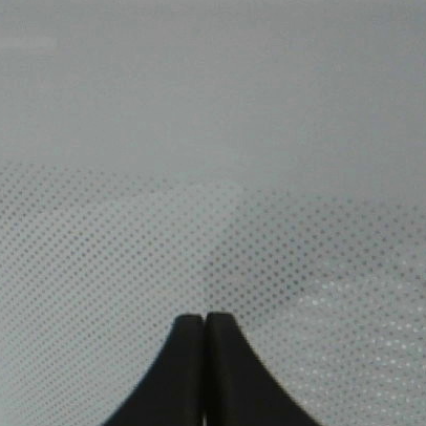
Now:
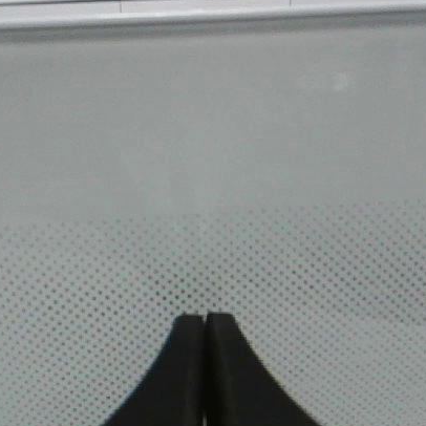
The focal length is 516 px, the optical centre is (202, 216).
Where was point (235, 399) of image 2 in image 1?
on the gripper
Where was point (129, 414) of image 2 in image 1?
on the gripper
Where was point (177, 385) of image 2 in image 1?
on the gripper
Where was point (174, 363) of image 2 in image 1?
on the gripper
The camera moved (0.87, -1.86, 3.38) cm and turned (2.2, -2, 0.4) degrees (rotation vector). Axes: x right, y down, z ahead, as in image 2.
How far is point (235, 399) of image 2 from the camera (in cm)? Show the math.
Same point in image 1: it moves with the camera, so can't triangulate
Depth by eye ≈ 8.1 cm
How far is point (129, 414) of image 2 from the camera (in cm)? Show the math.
Same point in image 1: it moves with the camera, so can't triangulate
Depth by eye ≈ 7.7 cm
